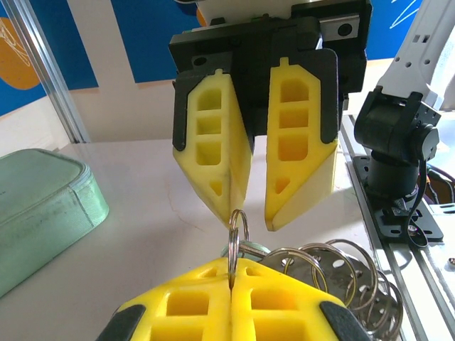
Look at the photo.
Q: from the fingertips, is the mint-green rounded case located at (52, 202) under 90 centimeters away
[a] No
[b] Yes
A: [b]
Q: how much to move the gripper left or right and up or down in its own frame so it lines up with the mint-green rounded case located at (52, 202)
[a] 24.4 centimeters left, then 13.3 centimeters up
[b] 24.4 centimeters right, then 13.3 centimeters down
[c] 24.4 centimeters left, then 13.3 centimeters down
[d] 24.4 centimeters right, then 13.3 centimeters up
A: [c]
